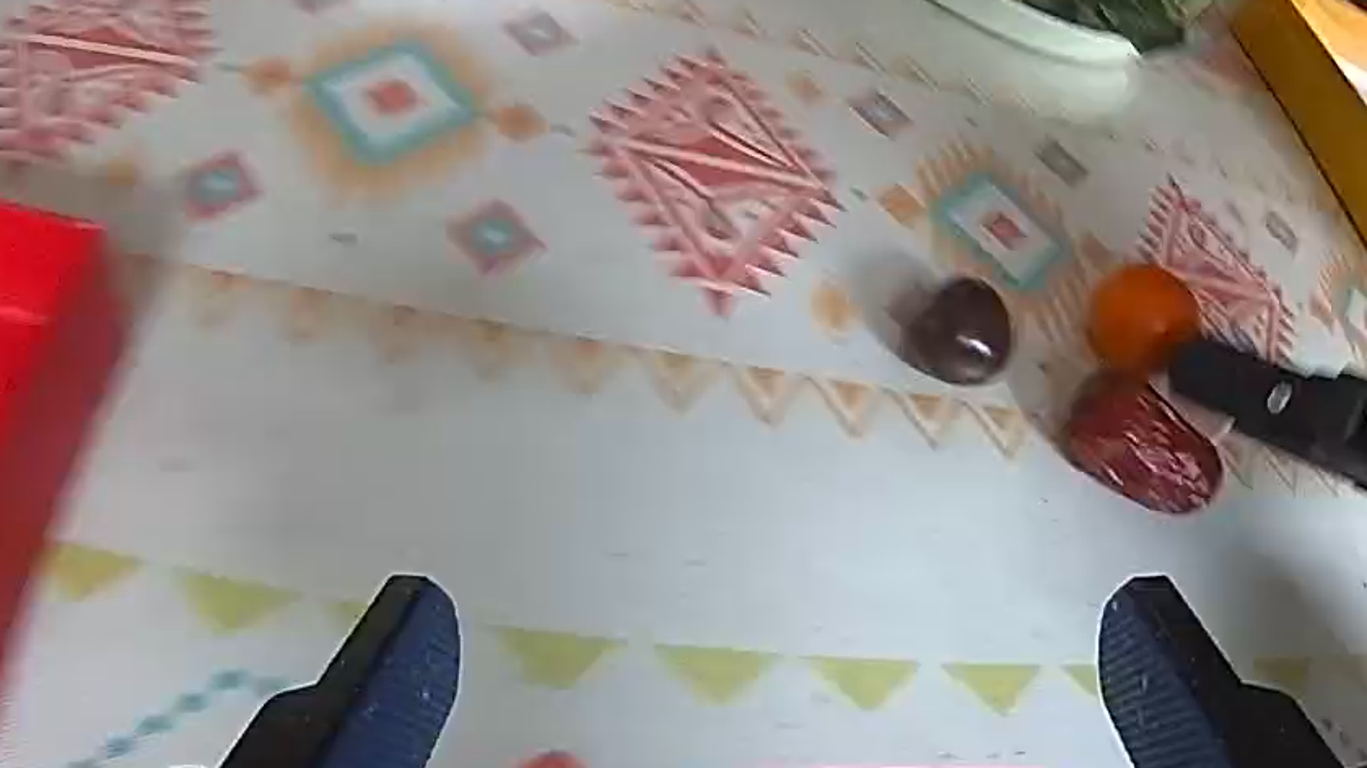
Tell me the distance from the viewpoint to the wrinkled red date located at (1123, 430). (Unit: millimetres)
Looks like 240 millimetres.

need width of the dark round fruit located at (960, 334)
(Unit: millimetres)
Somewhere near 27 millimetres.

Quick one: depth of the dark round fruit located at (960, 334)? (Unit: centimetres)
Roughly 23.9 centimetres from the viewpoint.

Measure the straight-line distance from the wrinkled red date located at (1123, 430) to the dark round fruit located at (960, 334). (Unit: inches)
That's roughly 1.9 inches.

